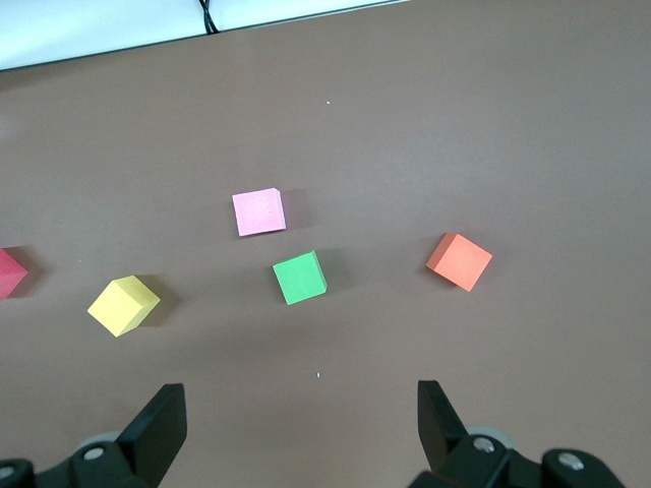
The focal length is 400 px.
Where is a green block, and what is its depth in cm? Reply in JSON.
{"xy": [301, 280], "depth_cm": 56.9}
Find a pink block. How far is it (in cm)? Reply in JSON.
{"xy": [258, 208], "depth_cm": 56.4}
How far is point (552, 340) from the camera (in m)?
0.614
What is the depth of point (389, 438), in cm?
63.6
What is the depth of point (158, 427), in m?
0.124
